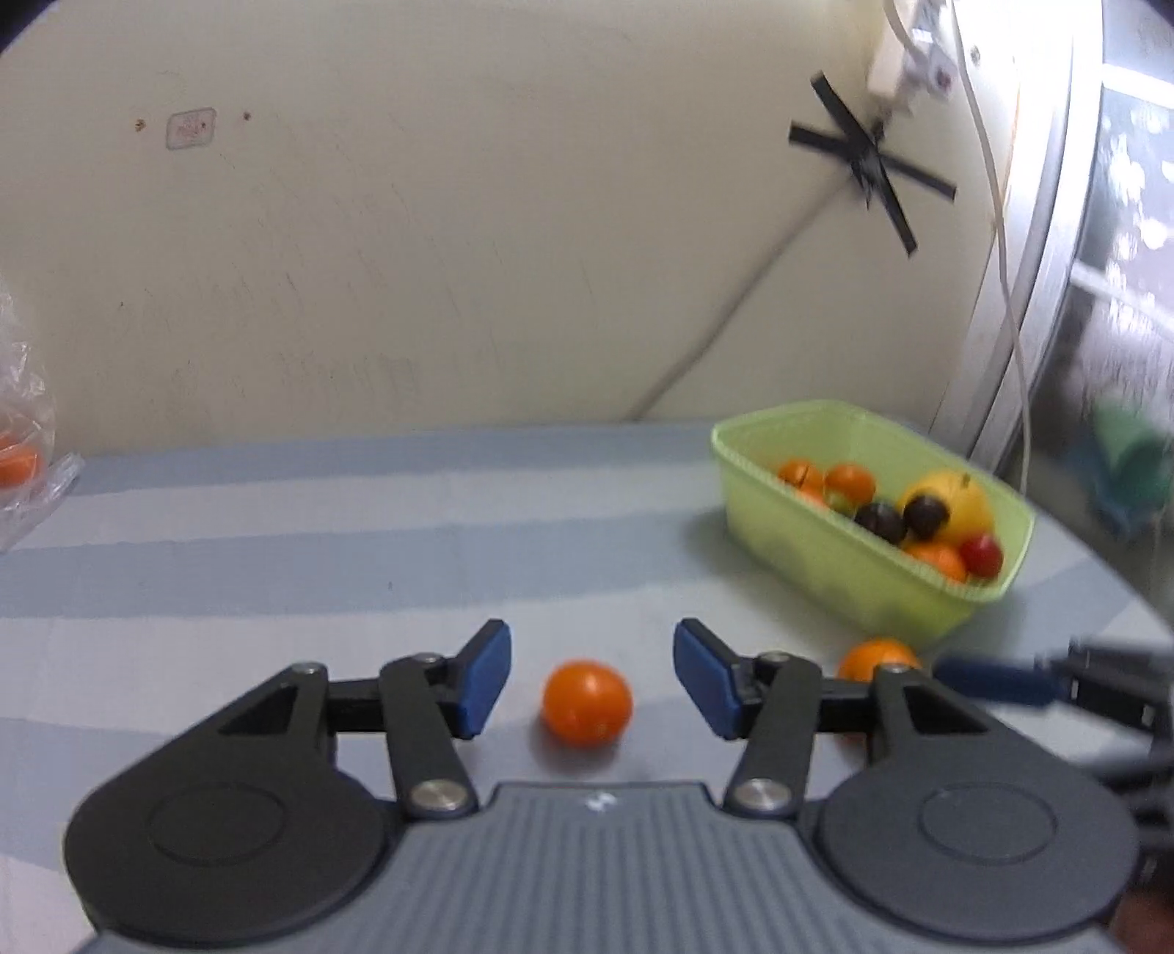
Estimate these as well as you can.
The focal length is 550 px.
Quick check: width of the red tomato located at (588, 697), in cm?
2.9 centimetres
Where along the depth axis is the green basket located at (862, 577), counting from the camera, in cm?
22.0 centimetres
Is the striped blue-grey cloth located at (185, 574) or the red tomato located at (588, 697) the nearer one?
The red tomato
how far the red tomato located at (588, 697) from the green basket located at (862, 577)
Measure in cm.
13.5 centimetres
